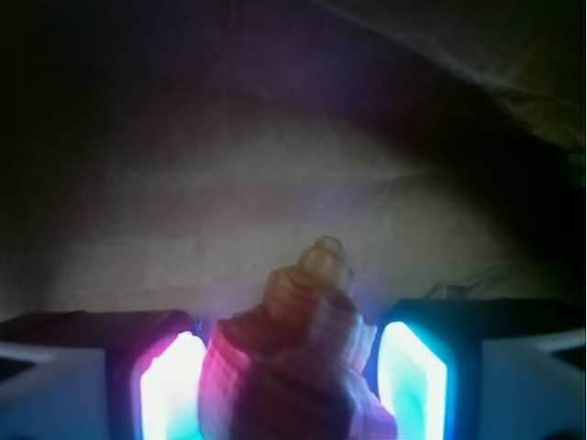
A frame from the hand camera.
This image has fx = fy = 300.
The distance from the camera to the point at <94, 298> comes out to 6.0 centimetres.
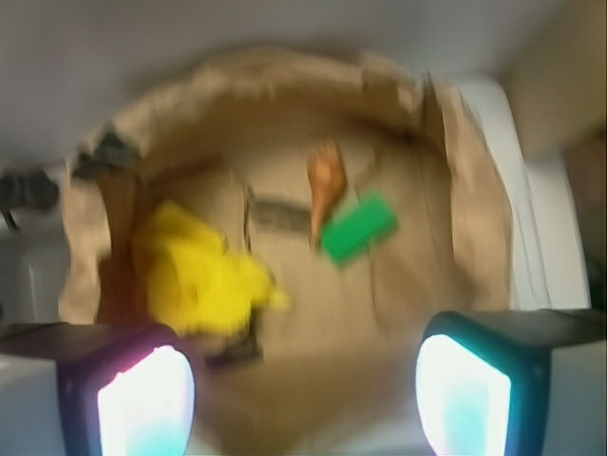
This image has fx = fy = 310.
The distance from the camera to the point at <210, 216> comes out to 27.1 centimetres.
